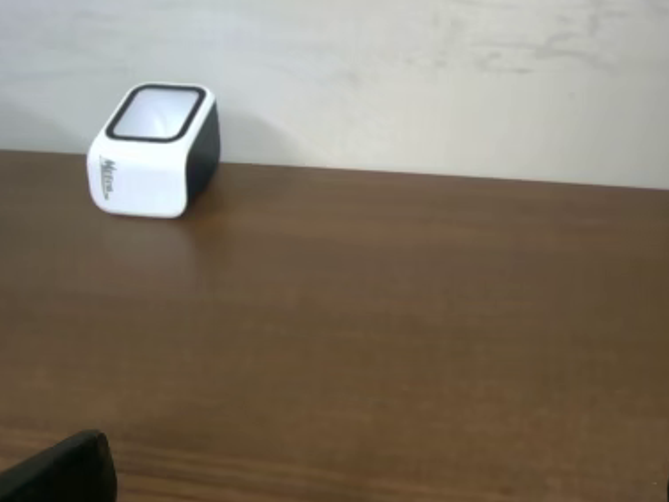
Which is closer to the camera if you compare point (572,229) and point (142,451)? Point (142,451)
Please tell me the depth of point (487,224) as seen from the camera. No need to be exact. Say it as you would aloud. Fifty-one centimetres
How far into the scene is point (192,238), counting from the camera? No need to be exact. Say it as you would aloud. Fifty centimetres
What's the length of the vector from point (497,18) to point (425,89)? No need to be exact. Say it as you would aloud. Ten centimetres
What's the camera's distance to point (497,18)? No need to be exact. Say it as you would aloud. Fifty-three centimetres
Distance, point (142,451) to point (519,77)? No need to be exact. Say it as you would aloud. Forty-six centimetres
